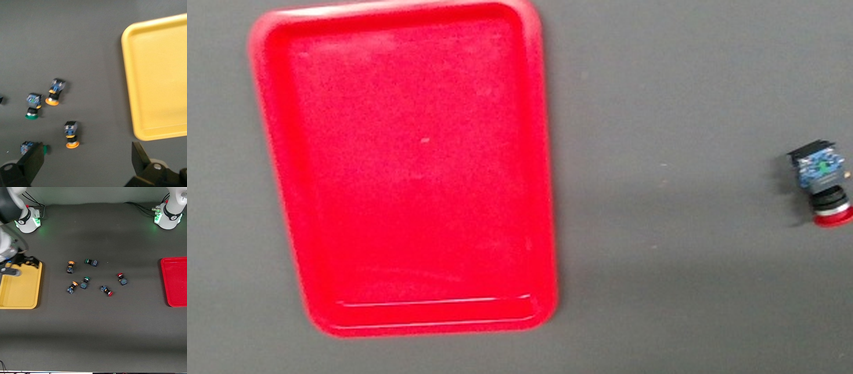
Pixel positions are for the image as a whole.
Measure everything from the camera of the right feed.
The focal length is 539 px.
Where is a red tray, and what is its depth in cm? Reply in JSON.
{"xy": [409, 159], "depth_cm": 53.8}
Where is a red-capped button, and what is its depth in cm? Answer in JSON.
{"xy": [820, 181], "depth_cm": 49.7}
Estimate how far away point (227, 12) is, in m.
0.506
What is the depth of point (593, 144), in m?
0.524
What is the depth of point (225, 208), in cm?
56.9
